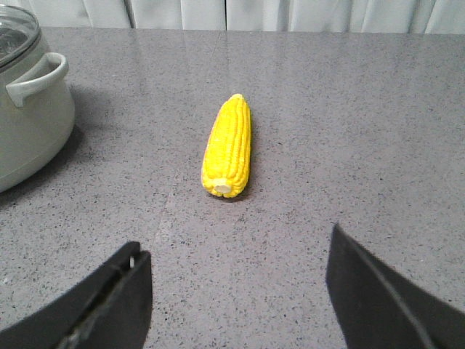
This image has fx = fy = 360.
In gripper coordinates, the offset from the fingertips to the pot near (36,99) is twenty-one centimetres left, zero centimetres up and twenty-seven centimetres forward.
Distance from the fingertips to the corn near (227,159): twenty-six centimetres.
